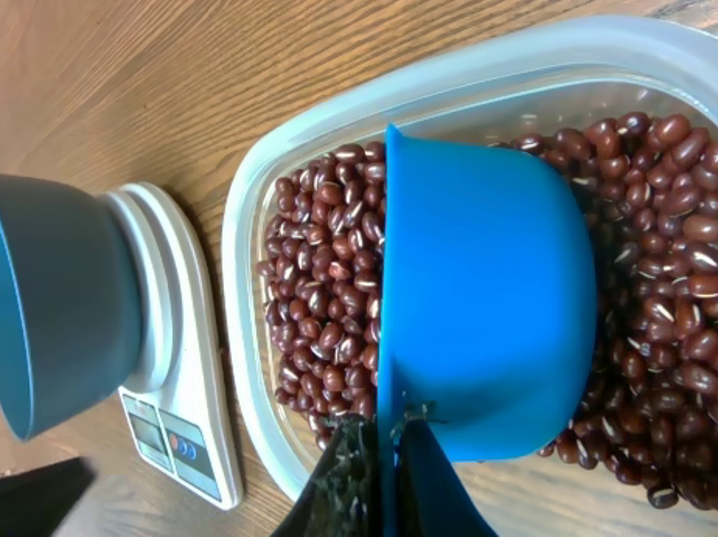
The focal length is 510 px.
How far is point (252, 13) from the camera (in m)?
0.266
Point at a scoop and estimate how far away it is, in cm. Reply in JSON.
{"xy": [490, 272], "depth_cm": 9.8}
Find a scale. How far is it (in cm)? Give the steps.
Position in the image: (173, 391)
Edge pixels: (139, 183), (188, 488)
Size in the image = sqrt((188 - 139)**2 + (488 - 183)**2) = 309 px
Physical size ~ 21.8 cm
Depth = focal length * physical size / size in the image = 510 * 21.8 / 309 = 36.0 cm
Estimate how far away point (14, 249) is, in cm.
25.0
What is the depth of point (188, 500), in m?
0.398
